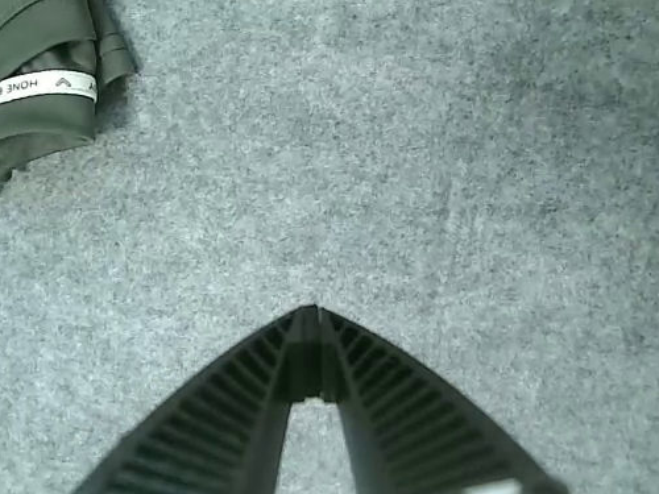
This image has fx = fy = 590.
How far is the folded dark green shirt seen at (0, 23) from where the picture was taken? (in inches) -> 9.6 inches
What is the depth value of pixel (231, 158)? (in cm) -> 26.5 centimetres
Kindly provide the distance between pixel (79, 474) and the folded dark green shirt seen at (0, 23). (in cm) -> 21.0 centimetres
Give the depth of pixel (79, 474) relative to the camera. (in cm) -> 30.1 centimetres
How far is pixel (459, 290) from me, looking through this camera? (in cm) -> 25.4 centimetres
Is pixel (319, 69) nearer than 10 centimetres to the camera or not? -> no
